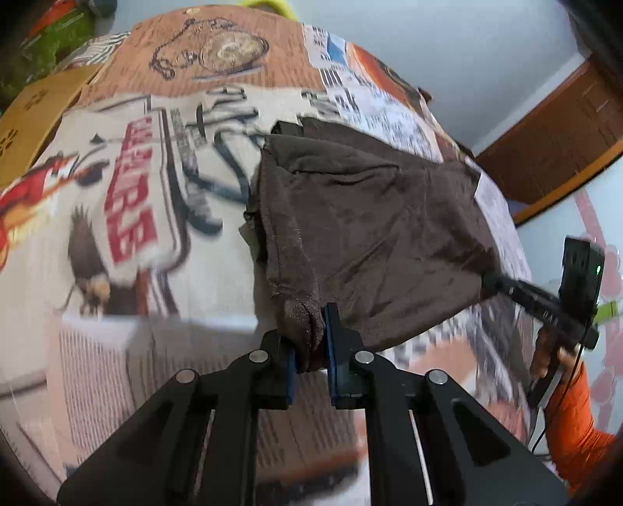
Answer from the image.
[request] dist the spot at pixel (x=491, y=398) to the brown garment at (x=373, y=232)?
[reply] ~21.6 cm
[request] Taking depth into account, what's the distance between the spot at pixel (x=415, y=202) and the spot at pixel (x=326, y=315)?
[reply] ~14.5 cm
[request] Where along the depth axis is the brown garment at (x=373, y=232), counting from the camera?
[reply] ~16.0 cm
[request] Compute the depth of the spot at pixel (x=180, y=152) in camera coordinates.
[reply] ~19.0 cm
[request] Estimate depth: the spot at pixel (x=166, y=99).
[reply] ~24.9 cm
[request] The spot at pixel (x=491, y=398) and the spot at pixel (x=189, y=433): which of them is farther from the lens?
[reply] the spot at pixel (x=491, y=398)
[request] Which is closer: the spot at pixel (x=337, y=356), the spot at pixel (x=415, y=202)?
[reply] the spot at pixel (x=337, y=356)
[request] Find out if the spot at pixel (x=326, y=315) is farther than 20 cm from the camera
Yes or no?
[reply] no
